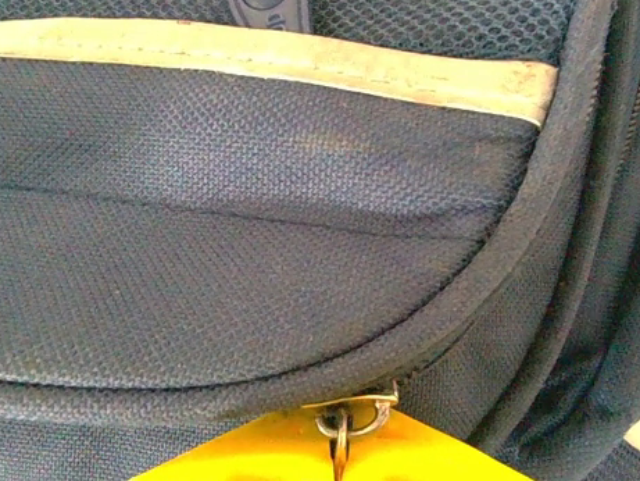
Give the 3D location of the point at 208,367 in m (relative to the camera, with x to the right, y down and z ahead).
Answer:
(-0.015, 0.017, 0.073)

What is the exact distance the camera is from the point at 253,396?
0.07 m

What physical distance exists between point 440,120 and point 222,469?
0.06 metres

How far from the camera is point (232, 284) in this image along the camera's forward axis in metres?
0.08

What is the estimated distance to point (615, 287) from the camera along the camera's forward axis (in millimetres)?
123

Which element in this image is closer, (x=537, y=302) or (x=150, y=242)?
(x=150, y=242)

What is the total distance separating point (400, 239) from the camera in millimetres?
81

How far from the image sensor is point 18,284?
0.08m

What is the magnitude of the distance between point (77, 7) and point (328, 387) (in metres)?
0.08

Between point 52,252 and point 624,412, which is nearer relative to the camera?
point 52,252

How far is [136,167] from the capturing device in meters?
0.09

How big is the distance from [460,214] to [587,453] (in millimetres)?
79

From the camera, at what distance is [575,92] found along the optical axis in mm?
81

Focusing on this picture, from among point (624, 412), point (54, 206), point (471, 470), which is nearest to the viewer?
point (471, 470)

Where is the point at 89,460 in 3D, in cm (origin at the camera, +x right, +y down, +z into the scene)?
(-4.2, 4.0, 10.2)

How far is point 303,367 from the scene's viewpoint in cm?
7.4
